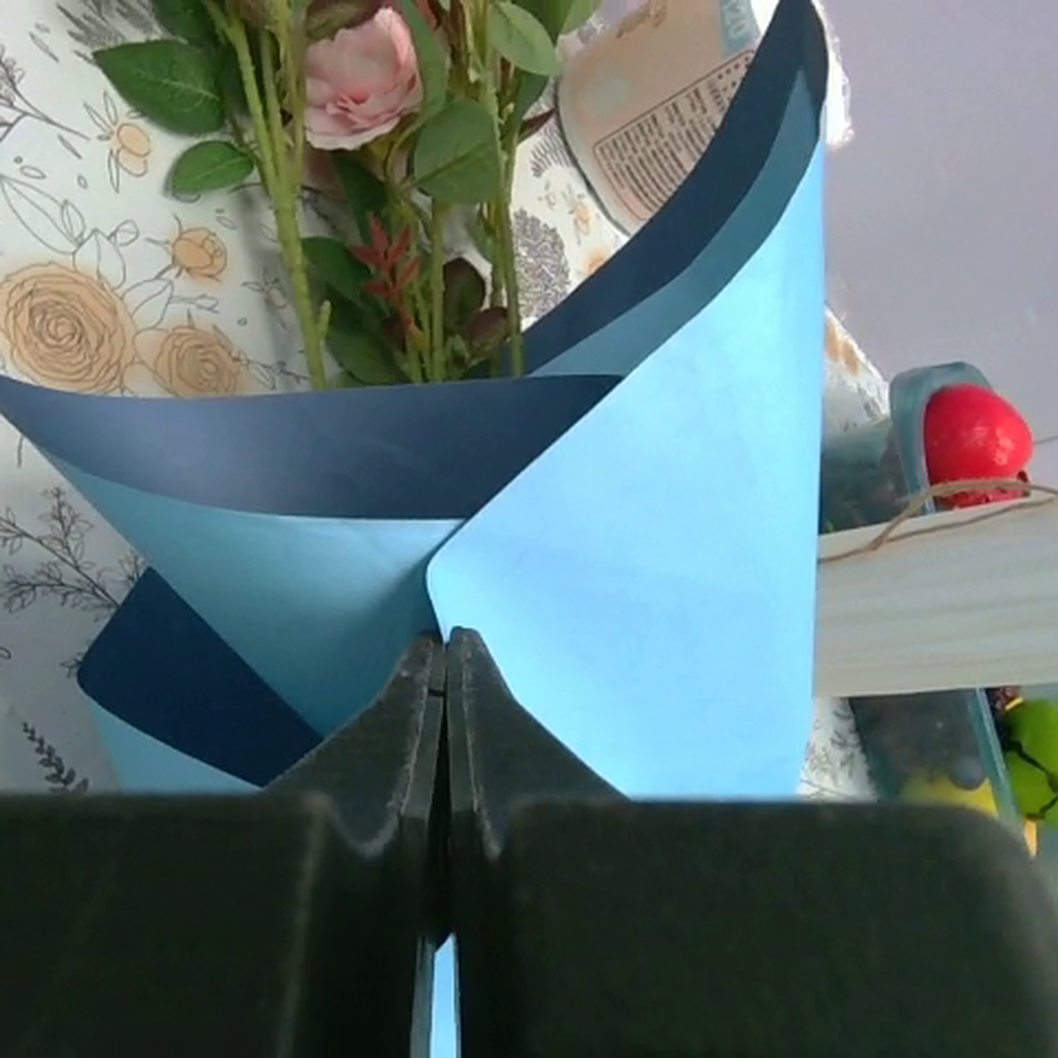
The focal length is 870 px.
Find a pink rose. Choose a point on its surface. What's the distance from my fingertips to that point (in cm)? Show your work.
Where the fingertips would meet: pixel (446, 650), depth ≈ 14.9 cm
Pink rose: pixel (360, 78), depth ≈ 28.2 cm
Forward = object depth - fingertip depth = 28.2 - 14.9 = 13.3 cm
Right of the fingertips ≈ -3.0 cm
Down from the fingertips ≈ -17.0 cm
Straight-line distance = √(forward² + right² + down²) = √(13.3² + (-3.0)² + (-17.0)²) = 21.8 cm
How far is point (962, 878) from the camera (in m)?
0.032
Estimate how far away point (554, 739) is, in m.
0.096
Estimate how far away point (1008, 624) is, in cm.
35.5
